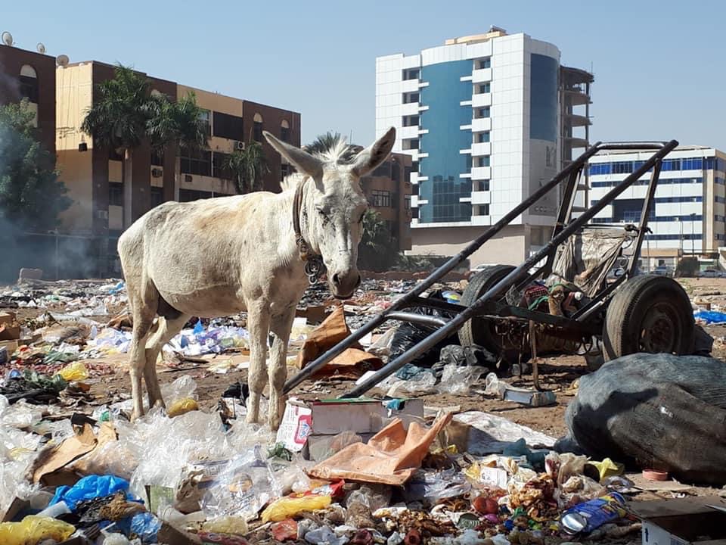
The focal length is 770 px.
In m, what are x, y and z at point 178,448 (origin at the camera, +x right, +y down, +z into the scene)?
(-1.14, 1.09, 4.75)

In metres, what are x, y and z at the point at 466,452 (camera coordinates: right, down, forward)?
(0.72, 1.25, 5.36)

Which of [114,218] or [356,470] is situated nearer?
[356,470]

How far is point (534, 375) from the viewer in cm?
764

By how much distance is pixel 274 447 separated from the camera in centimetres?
499

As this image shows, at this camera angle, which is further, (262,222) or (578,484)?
(262,222)

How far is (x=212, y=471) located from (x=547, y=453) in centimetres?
221

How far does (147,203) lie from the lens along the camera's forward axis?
146 feet

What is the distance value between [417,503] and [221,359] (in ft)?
23.3

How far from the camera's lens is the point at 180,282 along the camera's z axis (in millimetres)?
6008

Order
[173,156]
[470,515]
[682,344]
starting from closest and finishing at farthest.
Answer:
[470,515] → [682,344] → [173,156]

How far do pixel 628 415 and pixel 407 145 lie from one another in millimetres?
73649

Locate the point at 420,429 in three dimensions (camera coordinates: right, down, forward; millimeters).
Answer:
(352, 967, 4734)

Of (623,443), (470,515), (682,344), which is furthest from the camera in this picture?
(682,344)

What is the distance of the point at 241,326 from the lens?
1480 cm

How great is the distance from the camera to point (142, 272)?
21.4 feet

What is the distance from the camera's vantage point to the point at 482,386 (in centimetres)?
801

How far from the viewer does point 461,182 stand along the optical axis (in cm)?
7425

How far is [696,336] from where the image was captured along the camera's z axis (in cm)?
827

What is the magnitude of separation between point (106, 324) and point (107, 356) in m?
3.27

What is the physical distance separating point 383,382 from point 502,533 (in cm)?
437

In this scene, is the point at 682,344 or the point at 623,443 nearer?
the point at 623,443

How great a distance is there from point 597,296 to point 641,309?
57 cm
